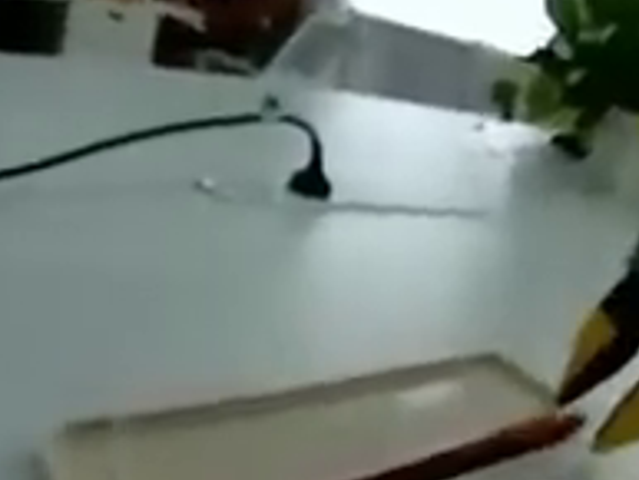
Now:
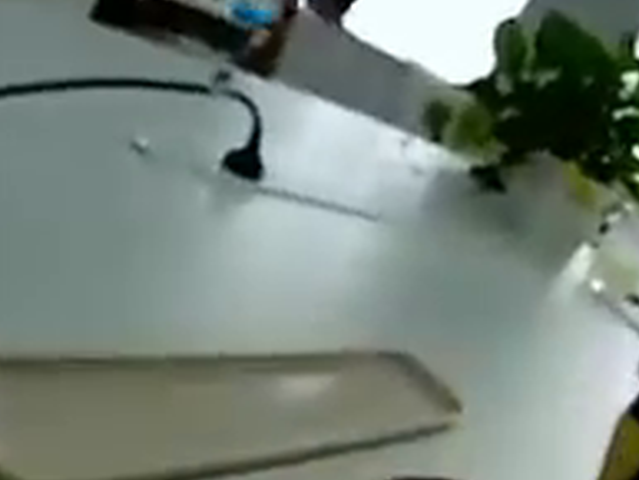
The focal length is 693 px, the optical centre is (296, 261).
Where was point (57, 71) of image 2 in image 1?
[109, 128]
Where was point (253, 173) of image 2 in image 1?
[321, 192]
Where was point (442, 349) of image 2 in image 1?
[531, 342]
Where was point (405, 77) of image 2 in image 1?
[470, 59]
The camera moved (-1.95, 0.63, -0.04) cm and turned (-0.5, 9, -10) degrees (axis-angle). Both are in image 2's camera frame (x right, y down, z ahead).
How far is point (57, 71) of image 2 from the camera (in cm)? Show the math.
In image 1: (109, 128)
Lens distortion: too large to triangulate
Estimated depth ~ 61.2 cm
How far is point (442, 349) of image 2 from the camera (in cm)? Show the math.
In image 1: (531, 342)
Lens distortion: too large to triangulate
Estimated depth ~ 41.6 cm
